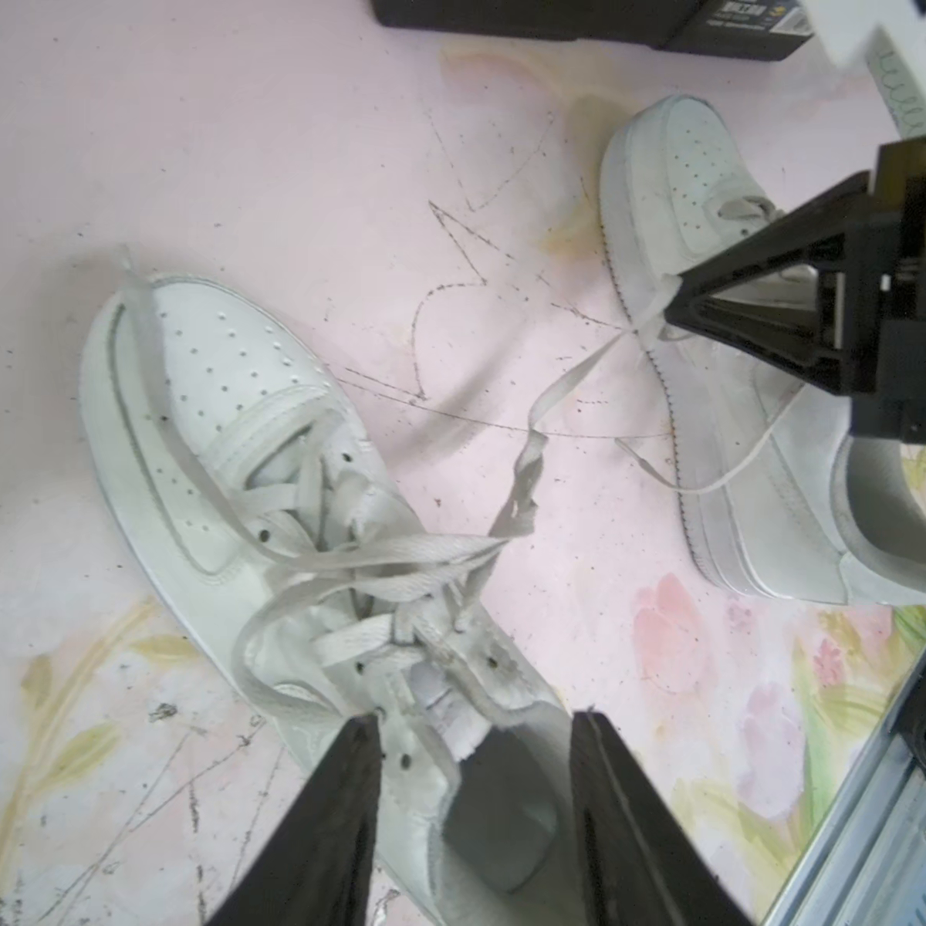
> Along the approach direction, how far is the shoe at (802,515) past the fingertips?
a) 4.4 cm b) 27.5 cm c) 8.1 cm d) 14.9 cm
d) 14.9 cm
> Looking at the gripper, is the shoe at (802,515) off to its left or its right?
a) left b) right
b) right
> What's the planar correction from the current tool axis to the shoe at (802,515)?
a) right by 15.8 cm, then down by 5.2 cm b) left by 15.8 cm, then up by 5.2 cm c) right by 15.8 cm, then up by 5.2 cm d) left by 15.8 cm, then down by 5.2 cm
a) right by 15.8 cm, then down by 5.2 cm
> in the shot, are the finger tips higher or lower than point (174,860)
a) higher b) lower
a) higher
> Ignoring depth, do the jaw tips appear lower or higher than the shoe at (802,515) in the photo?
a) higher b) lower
b) lower
